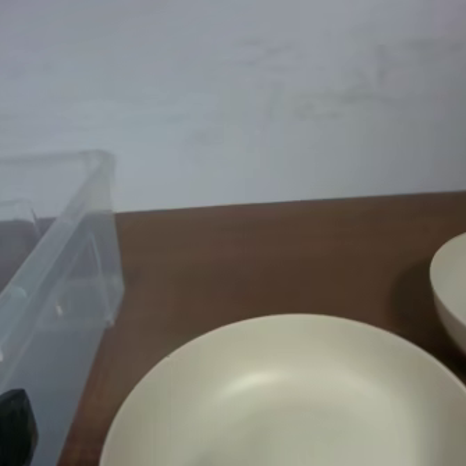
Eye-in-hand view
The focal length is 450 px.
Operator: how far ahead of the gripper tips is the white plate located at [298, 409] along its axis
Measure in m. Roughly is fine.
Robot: That'd be 0.17 meters.
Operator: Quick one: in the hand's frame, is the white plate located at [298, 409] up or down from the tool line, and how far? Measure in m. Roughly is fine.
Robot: The gripper should go 0.16 meters down.
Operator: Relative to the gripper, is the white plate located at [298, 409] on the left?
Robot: no
